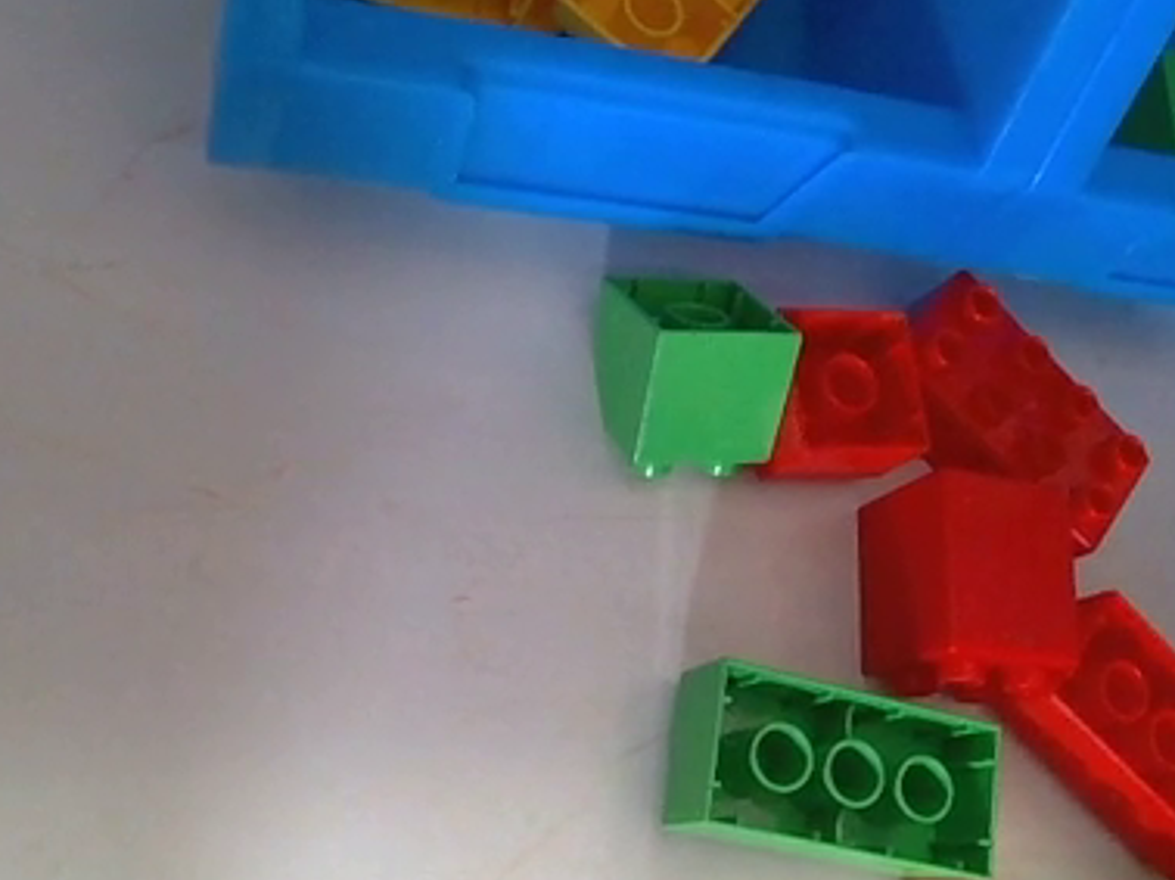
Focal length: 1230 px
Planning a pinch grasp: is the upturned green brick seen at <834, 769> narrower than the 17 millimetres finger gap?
no
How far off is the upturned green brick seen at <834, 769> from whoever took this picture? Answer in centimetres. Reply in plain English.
From the lens, the upturned green brick seen at <834, 769> is about 24.3 centimetres away.
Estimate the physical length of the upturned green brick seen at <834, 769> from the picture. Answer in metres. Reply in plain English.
The overall length of the upturned green brick seen at <834, 769> works out to 0.067 metres.
